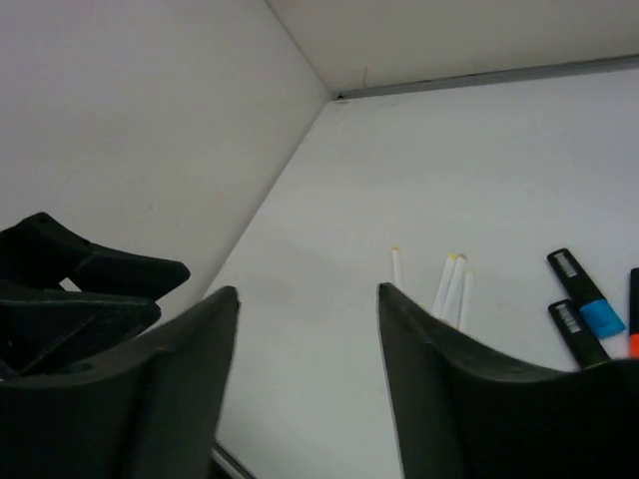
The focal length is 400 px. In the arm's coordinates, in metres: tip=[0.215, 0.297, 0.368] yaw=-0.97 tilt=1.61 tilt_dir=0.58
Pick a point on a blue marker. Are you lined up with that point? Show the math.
Blue marker: at (602, 319)
Where the gripper would land, going straight down: (517, 472)
Offset right in the image ~ 0.120 m
Offset up in the image ~ 0.113 m
Image right, in the arm's axes = (cos(yaw), sin(yaw)) = (cos(-0.97), sin(-0.97)) = (0.565, -0.825)
Image up, in the arm's axes = (-sin(yaw), cos(yaw)) = (0.825, 0.565)
Move = offset right * image right + offset up * image up = 0.120 * (0.565, -0.825) + 0.113 * (0.825, 0.565) = (0.161, -0.035) m
Goal = tip + move = (0.215, 0.297) + (0.161, -0.035) = (0.376, 0.262) m
Distance to move = sqrt(0.161**2 + (-0.035)**2) = 0.165 m
Lined up (within 0.02 m)? 0.165 >= 0.02, so no
